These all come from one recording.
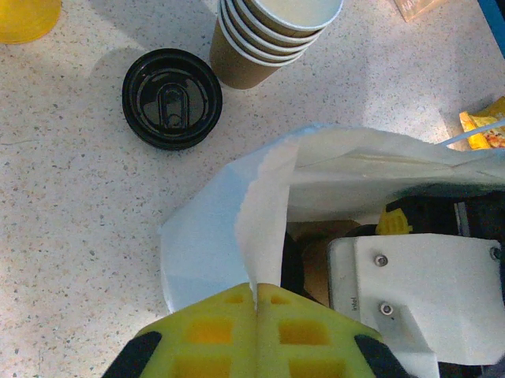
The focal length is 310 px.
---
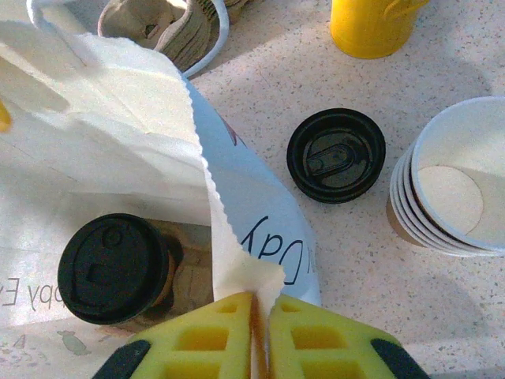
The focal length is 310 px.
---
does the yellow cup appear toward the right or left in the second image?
Right.

